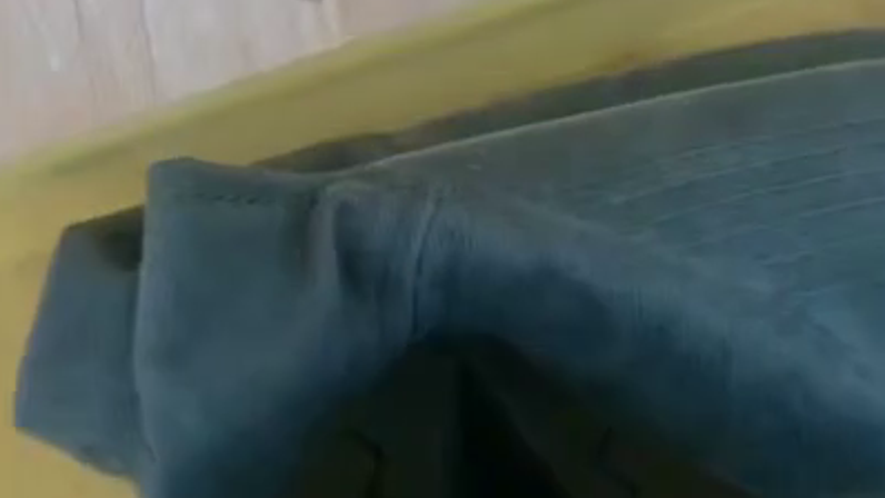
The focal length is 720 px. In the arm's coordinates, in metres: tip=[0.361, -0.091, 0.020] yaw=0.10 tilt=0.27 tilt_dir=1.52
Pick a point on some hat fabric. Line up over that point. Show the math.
Hat fabric: pixel (594, 267)
Where the gripper would land: (424, 318)
Offset right in the image ≈ 0.019 m
Offset up in the image ≈ 0.014 m
Image right, in the arm's axes = (cos(yaw), sin(yaw)) = (cos(0.10), sin(0.10)) = (0.995, 0.100)
Image up, in the arm's axes = (-sin(yaw), cos(yaw)) = (-0.100, 0.995)
Move = offset right × image right + offset up × image up = 0.019 × (0.995, 0.100) + 0.014 × (-0.100, 0.995) = (0.018, 0.016) m
New position = tip + move = (0.361, -0.091) + (0.018, 0.016) = (0.379, -0.075) m
Distance to move = √(0.018² + 0.016²) = 0.024 m
Already lined up (within 0.02 m)? 0.024 ≥ 0.02, so no
